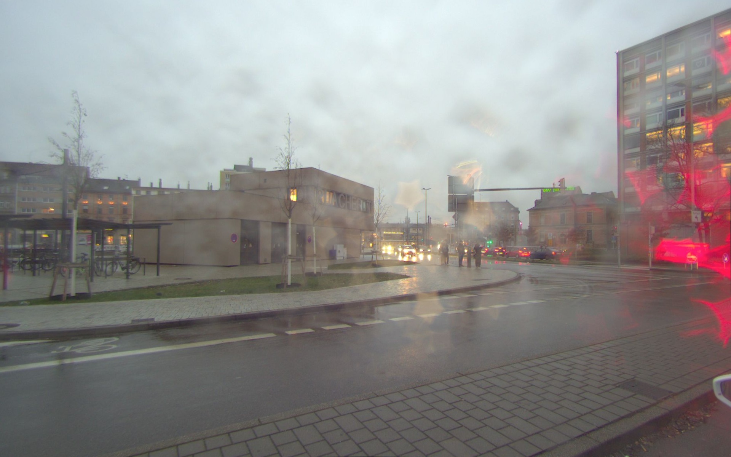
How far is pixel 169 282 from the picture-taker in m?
15.6

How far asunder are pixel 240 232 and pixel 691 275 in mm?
29156

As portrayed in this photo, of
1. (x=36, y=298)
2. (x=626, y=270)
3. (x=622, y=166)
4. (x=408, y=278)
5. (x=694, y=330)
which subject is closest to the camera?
(x=36, y=298)

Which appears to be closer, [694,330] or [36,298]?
[36,298]

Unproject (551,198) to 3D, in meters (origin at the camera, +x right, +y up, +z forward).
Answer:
(28.60, 4.93, 58.38)

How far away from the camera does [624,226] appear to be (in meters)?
61.1

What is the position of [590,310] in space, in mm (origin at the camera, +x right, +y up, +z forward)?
(4537, -1552, 7655)

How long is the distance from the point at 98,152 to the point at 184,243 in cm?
1334

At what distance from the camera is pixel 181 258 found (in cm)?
2443

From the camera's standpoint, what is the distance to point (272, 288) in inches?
461

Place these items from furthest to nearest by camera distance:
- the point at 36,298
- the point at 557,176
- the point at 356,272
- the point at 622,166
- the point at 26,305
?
the point at 622,166 > the point at 557,176 > the point at 356,272 > the point at 36,298 > the point at 26,305

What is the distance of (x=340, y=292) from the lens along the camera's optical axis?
10.4 m

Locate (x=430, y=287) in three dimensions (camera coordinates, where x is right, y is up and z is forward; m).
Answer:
(1.84, -1.61, 11.23)

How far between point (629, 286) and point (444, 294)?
22115 mm

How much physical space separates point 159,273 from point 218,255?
5.30 m

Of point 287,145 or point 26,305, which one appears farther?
point 287,145

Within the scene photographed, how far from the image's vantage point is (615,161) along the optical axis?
7324 centimetres

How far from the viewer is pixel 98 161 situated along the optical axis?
36.4 feet

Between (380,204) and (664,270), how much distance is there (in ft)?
63.4

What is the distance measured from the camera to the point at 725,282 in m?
22.9

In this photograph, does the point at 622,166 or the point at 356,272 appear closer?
the point at 356,272

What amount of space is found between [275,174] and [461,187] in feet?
52.9

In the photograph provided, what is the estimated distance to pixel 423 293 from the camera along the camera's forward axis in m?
10.7
